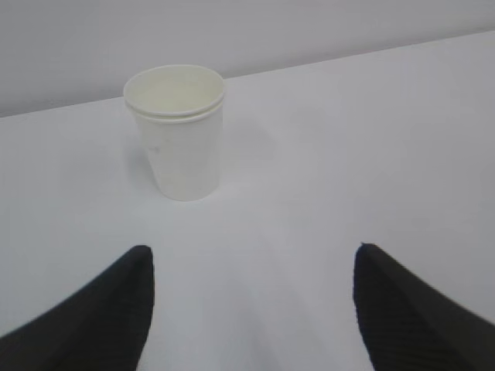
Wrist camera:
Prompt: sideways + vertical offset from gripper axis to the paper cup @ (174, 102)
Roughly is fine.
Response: 61 millimeters left, 21 millimeters up

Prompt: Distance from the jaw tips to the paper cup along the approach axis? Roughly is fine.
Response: 198 millimeters

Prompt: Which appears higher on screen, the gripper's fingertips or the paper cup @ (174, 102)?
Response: the paper cup @ (174, 102)

